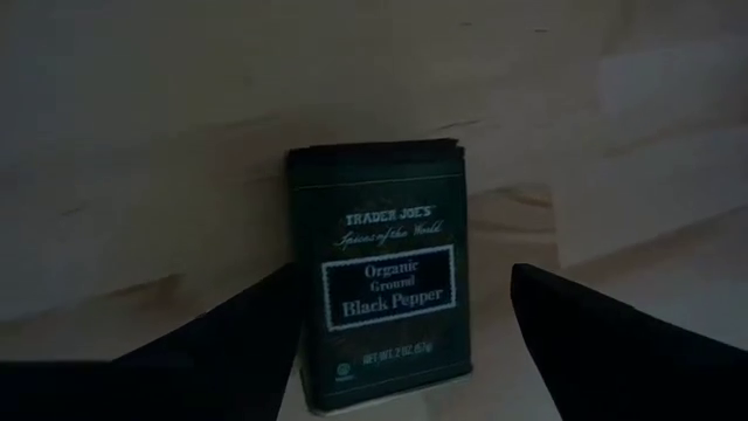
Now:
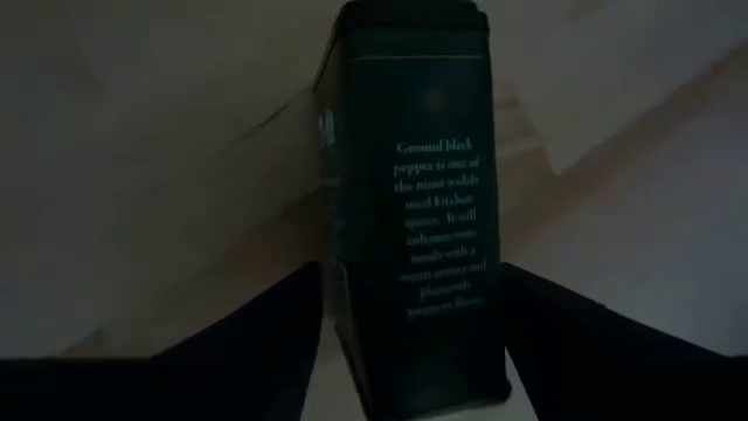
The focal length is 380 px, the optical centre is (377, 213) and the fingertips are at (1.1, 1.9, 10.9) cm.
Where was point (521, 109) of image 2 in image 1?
[553, 208]
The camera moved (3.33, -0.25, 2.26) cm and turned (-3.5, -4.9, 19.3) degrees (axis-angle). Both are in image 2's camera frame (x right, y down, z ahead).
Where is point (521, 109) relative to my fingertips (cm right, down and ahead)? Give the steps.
In image 1: (553, 208)
Lens distortion: small
Corrected for the turn = (553, 208) rotated by (3.5, 4.9, -19.3) degrees = (579, 118)
Shift in x = 579 - 521 = 58 px
Pixels from centre = 579 - 377 = 202 px
Depth = (focal length × move right - pixels from centre × move ahead) / shift = (380 × 3.33 - 202 × 2.26) / 58 = (1265.4 - 456.52) / 58 = 808.88 / 58 = 13.9 cm
Right of the camera = (x - centre x) × depth / focal length = (521 - 377) × 13.9 / 380 = 5.3 cm
Down from the camera = (y - centre y) × depth / focal length = (109 - 213) × 13.9 / 380 = -3.8 cm
Offset = (right, down, depth) - fingertips = (5.3, -3.8, 13.9) - (1.1, 1.9, 10.9) = (4.2, -5.7, 3.0) cm
Is that point where the fingertips would close? no
